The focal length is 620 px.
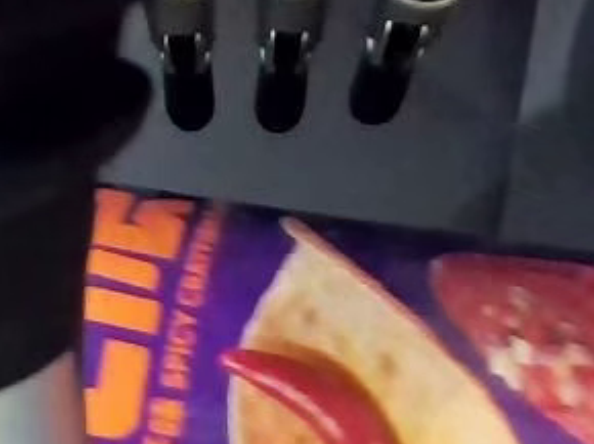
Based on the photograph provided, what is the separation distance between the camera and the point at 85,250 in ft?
0.208

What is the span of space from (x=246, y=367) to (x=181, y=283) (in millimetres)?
16

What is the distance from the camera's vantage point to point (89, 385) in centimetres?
8.6

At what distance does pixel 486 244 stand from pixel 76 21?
0.074 m

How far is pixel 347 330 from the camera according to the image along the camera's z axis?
91 mm

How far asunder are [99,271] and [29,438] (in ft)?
0.102

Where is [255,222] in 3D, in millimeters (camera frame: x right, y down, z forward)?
(-7, 0, 98)

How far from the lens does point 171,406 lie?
8.6cm

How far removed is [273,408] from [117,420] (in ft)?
0.074

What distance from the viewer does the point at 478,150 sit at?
0.331 meters

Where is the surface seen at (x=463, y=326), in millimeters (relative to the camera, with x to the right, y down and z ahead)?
(23, 15, 92)

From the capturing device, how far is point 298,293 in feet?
0.299

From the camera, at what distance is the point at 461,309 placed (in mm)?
92

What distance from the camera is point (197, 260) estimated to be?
92 mm

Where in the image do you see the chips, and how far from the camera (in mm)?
(541, 428), 89 mm
